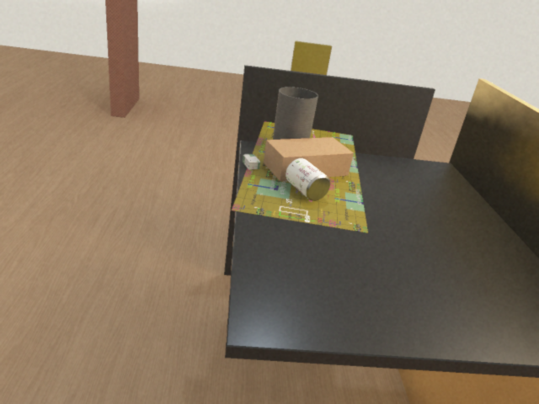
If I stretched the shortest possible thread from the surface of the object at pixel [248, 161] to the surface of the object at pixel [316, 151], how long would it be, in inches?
1.1 inches.
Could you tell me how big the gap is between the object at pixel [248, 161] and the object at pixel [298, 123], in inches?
4.2 inches.
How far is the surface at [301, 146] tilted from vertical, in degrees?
90 degrees.
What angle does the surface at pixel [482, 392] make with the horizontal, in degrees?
90 degrees.
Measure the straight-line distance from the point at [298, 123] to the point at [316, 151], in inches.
4.8 inches.
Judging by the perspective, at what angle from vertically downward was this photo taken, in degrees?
61 degrees.
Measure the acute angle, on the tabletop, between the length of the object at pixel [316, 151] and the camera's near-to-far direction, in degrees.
63 degrees.
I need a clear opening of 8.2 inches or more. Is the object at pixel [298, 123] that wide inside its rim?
No.
